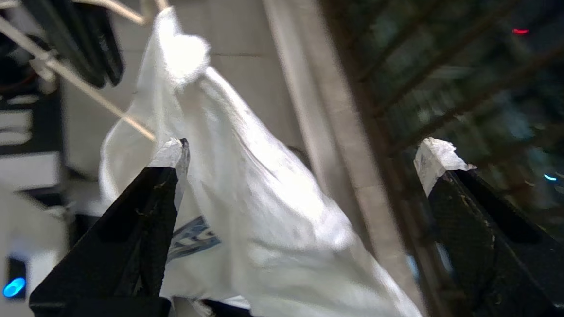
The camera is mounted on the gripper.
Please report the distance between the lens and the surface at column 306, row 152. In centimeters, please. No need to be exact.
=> 117
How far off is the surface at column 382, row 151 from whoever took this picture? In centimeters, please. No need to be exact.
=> 92
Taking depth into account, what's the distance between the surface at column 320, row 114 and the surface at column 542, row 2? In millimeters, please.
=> 616
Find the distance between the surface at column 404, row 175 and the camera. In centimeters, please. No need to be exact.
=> 90
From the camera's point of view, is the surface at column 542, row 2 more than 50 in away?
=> no
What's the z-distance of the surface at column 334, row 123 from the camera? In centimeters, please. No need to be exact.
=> 97
